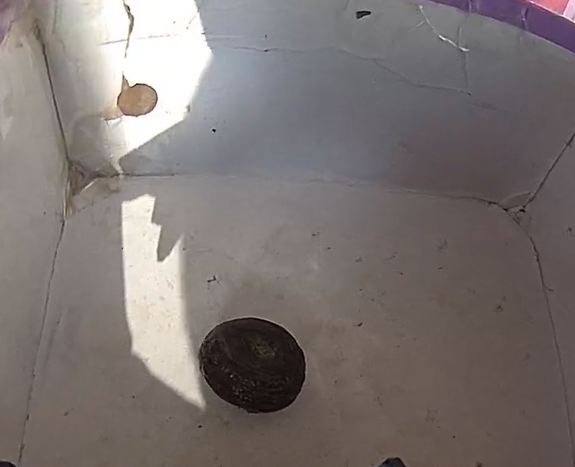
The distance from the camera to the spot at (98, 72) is 0.20 m.
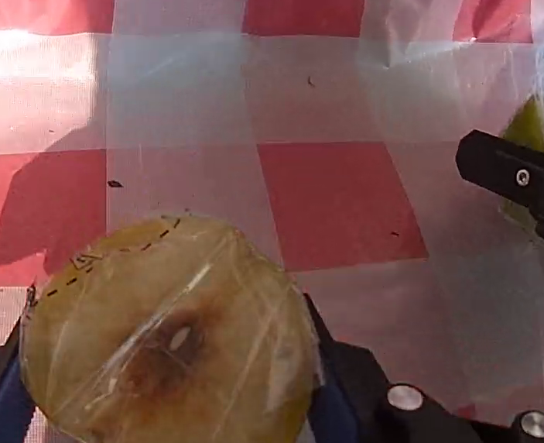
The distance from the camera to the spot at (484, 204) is 0.24 m.
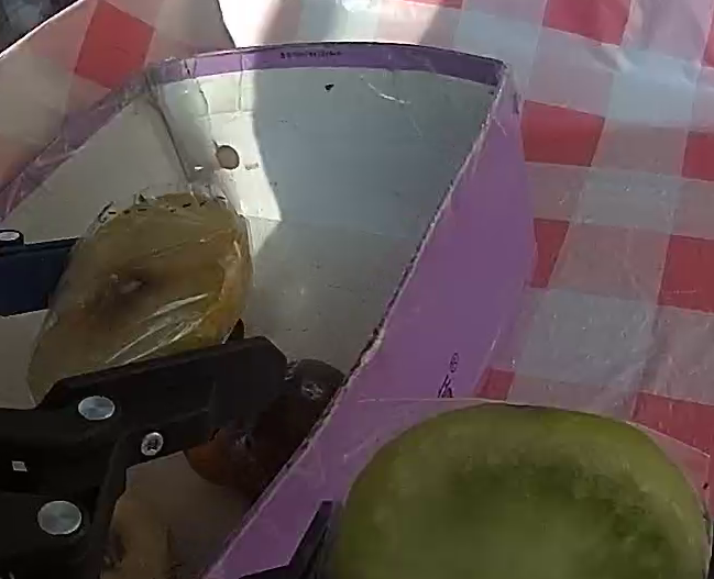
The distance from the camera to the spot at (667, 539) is 0.08 m.
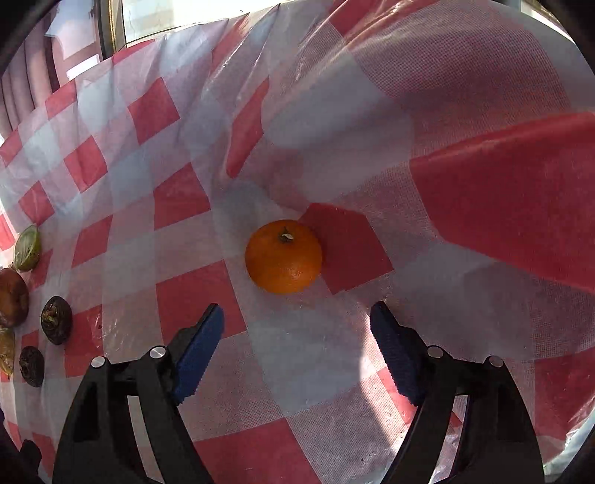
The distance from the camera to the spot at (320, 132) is 0.09 m.
